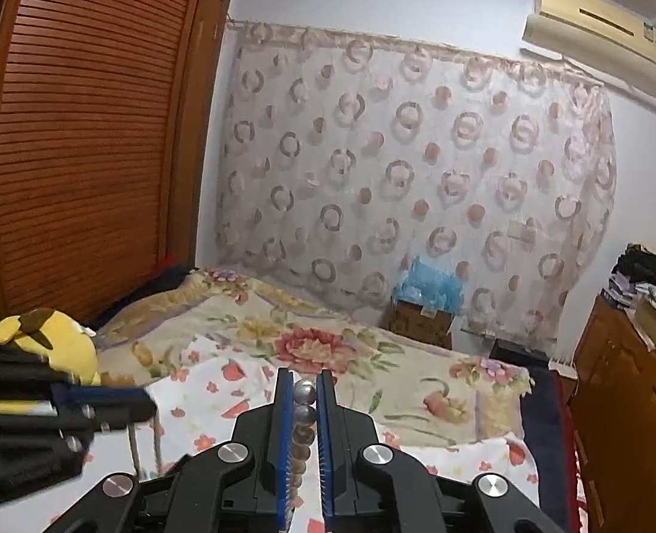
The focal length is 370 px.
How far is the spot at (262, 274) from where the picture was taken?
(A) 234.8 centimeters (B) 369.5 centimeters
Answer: (A)
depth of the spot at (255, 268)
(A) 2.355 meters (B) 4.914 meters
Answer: (A)
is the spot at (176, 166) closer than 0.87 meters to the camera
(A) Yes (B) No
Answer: (B)
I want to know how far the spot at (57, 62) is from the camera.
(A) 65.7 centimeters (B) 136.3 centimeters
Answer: (A)
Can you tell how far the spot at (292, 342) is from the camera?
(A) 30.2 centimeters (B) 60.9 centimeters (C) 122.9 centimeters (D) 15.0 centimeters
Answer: (C)
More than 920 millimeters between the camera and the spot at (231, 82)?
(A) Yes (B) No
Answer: (A)
